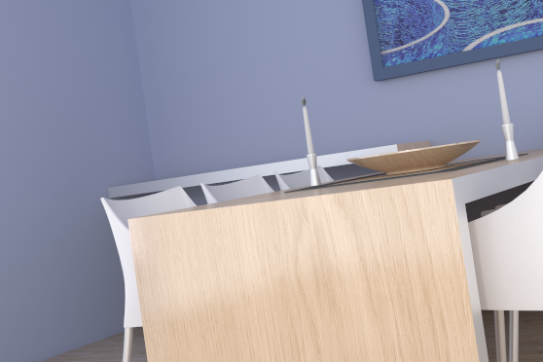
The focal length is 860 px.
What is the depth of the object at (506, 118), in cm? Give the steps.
Endpoints: (499, 60), (510, 161)
Physical size: about 34.5 cm
Apparent size = sqrt((510 - 499)^2 + (161 - 60)^2) = 102 px
Distance from the camera = focal length * physical size / apparent size = 860 * 34.5 / 102 = 290.9 cm
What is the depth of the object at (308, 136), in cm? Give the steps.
Endpoints: (305, 99), (315, 186)
Physical size: about 33.9 cm
Apparent size = sqrt((315 - 305)^2 + (186 - 99)^2) = 88 px
Distance from the camera = focal length * physical size / apparent size = 860 * 33.9 / 88 = 331.3 cm
